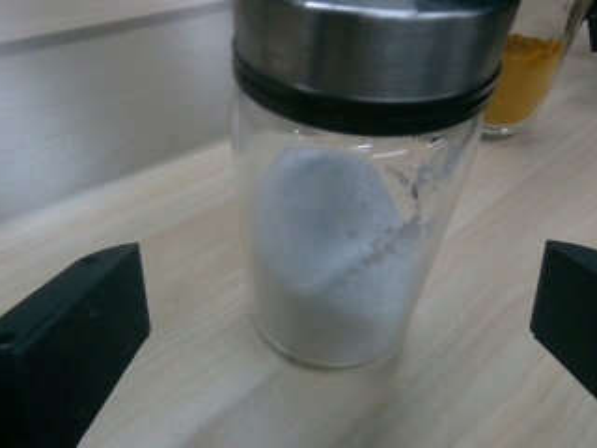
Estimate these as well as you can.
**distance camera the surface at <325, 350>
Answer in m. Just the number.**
0.121

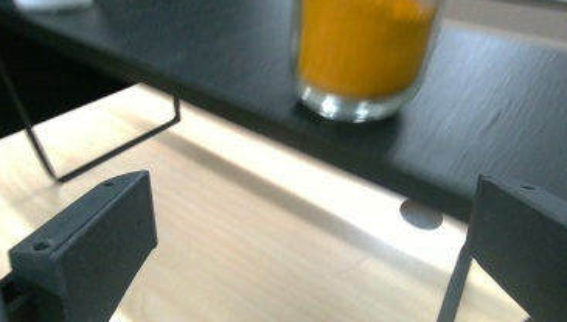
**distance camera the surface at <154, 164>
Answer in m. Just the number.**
0.425

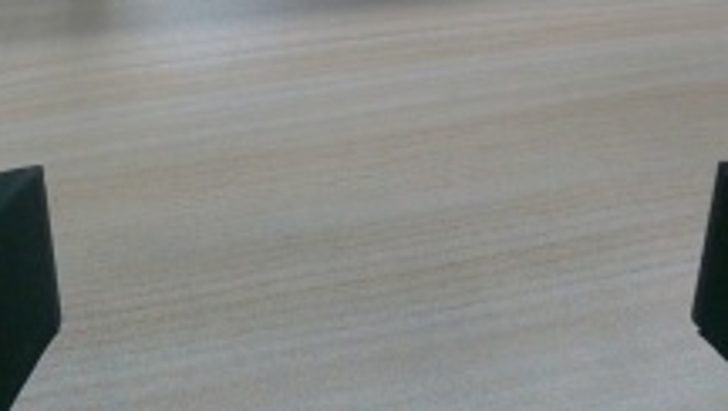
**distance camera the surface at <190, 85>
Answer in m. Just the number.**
0.214

